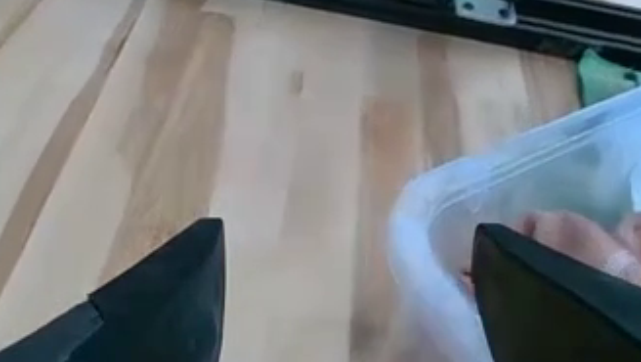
[INFO] point <350, 341> range from camera (millimetres): 337
[INFO] deeper object, point <126, 298> vs point <137, 167>: point <137, 167>
[INFO] point <49, 272> vs point <139, 325> nearer camera: point <139, 325>
